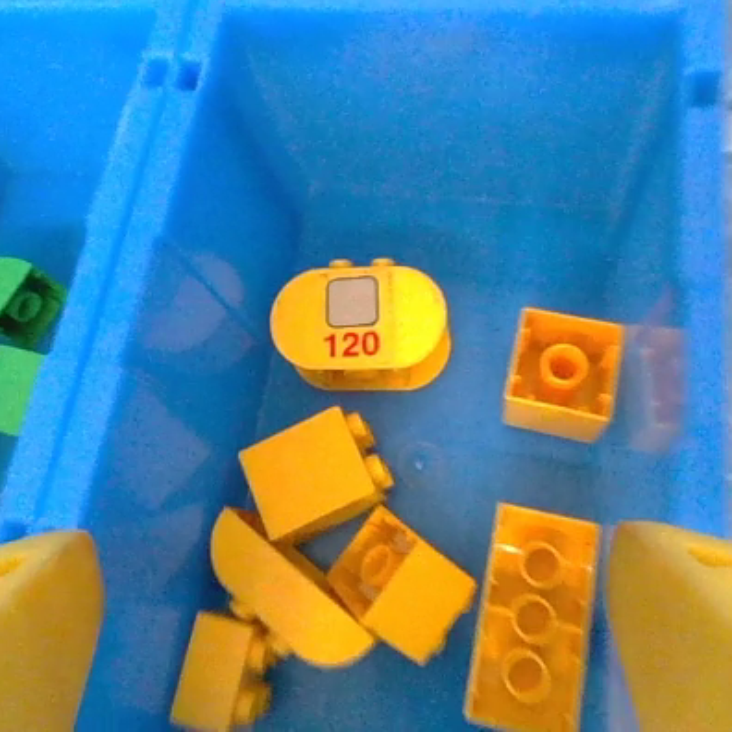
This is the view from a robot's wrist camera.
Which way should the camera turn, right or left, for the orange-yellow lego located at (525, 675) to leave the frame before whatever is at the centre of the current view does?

left

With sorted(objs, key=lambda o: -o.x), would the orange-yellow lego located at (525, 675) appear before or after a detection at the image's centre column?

before

